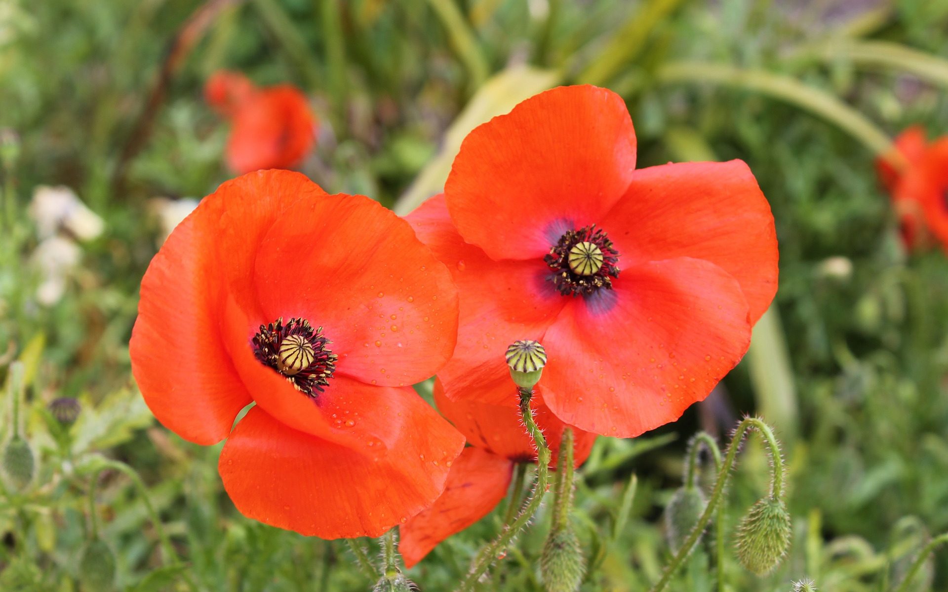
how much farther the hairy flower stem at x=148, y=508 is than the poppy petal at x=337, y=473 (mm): 53
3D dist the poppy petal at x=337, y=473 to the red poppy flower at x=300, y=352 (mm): 31
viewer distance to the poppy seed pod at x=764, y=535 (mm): 293
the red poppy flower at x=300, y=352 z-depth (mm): 289
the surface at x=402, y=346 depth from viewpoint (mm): 292
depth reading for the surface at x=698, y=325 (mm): 294
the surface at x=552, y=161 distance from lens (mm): 306
